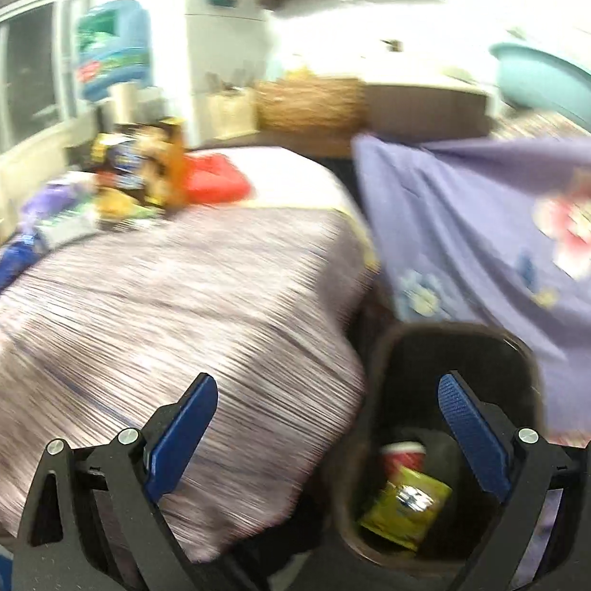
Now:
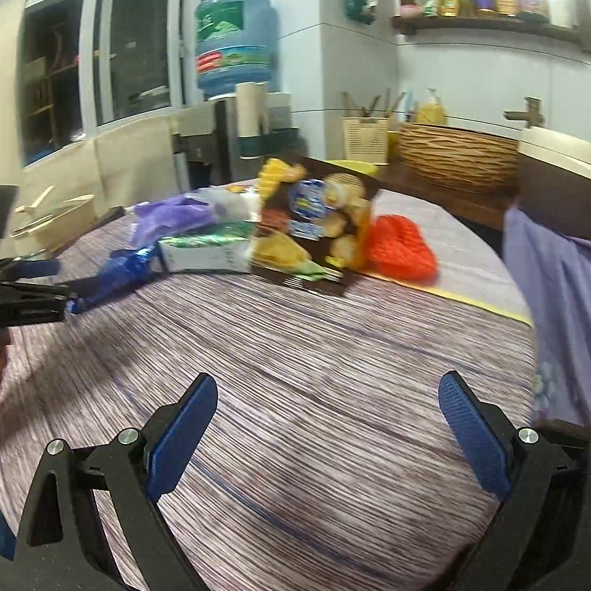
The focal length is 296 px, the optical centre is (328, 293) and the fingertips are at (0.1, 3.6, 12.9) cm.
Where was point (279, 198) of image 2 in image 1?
[105, 162]
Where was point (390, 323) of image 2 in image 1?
[194, 234]
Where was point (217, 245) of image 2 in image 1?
[76, 215]
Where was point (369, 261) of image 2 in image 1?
[186, 194]
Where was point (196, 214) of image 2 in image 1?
[60, 196]
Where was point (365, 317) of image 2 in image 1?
[175, 235]
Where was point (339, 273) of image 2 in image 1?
[161, 210]
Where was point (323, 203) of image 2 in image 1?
[135, 154]
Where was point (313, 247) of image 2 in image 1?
[138, 194]
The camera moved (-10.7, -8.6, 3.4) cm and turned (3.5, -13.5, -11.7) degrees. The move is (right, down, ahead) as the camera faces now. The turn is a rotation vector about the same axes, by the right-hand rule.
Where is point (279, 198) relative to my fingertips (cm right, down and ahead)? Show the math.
Match in image 1: (105, 162)
Lens distortion: too large to triangulate
Depth ~ 25.9 cm
Right of the camera ~ -4.5 cm
Down from the camera ~ -8.7 cm
From the fingertips = (right, down, depth) - fingertips = (-4.5, -8.7, 25.9) - (0.1, 3.6, 12.9) = (-4.6, -12.3, 13.0) cm
Between the fingers? no
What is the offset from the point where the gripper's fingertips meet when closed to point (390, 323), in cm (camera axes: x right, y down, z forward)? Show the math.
Match in image 1: (194, 234)
Lens distortion: too large to triangulate
Depth ~ 25.2 cm
Right of the camera = (x - centre x) * depth / focal length = (390 - 328) * 25.2 / 296 = 5.3 cm
Down from the camera = (y - centre y) * depth / focal length = (323 - 293) * 25.2 / 296 = 2.6 cm
From the fingertips = (right, down, depth) - fingertips = (5.3, 2.6, 25.2) - (0.1, 3.6, 12.9) = (5.2, -1.0, 12.3) cm
Between the fingers? no
